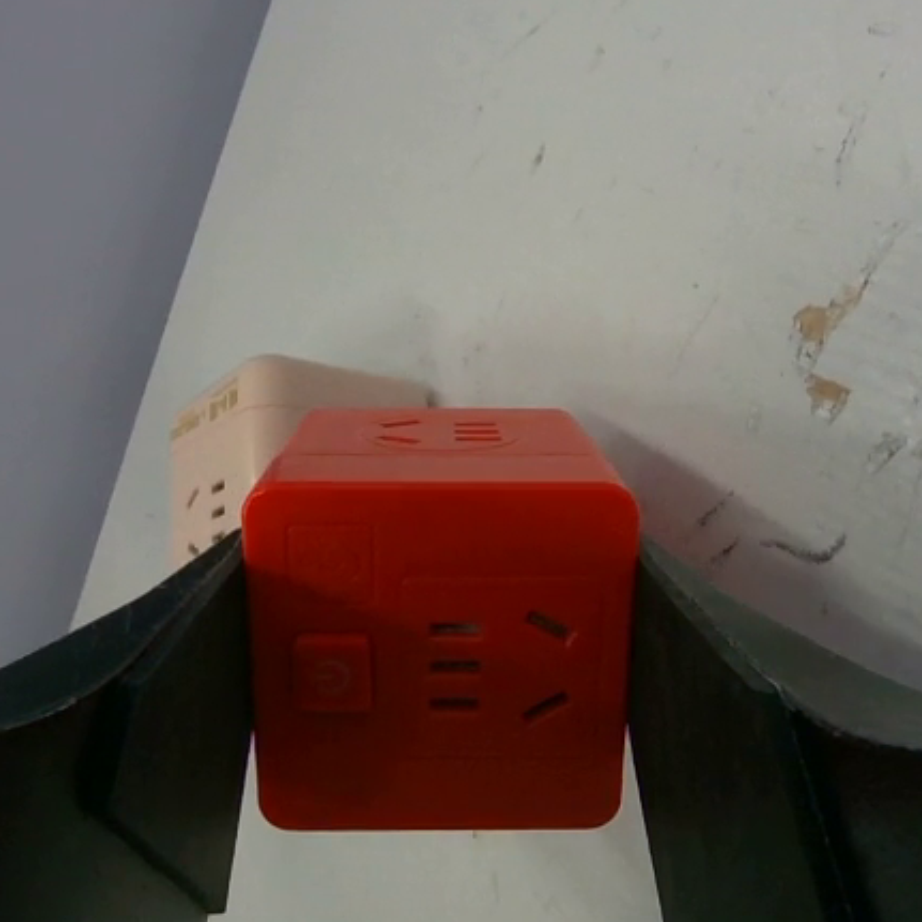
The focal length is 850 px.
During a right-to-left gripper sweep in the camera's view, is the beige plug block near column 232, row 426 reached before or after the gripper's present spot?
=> After
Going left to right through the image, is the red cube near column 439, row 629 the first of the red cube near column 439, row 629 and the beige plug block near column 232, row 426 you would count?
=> No
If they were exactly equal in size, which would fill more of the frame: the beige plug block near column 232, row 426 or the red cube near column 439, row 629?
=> The red cube
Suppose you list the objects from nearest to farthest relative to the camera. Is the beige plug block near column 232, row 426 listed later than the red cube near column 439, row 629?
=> Yes
